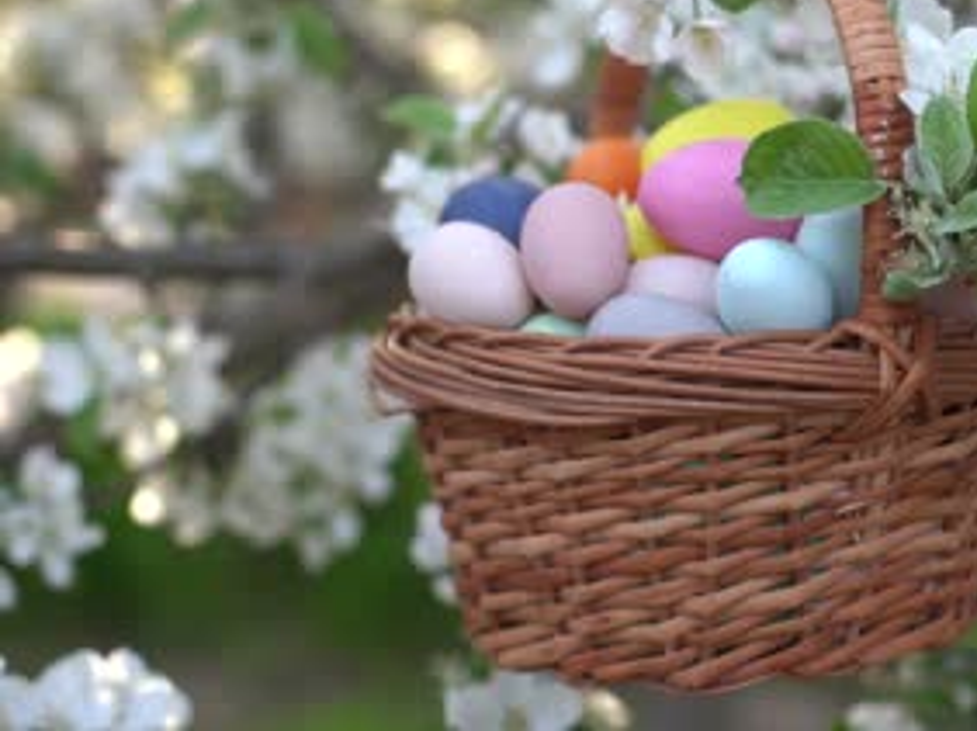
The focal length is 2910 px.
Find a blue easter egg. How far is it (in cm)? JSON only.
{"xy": [493, 206], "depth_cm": 109.3}
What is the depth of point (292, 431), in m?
1.428
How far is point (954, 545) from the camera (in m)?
1.046
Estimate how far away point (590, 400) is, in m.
0.974
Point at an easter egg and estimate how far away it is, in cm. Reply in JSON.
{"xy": [705, 202], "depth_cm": 105.1}
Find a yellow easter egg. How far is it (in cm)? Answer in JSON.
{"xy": [711, 126], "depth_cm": 109.3}
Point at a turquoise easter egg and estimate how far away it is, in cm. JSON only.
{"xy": [770, 289], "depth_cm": 99.2}
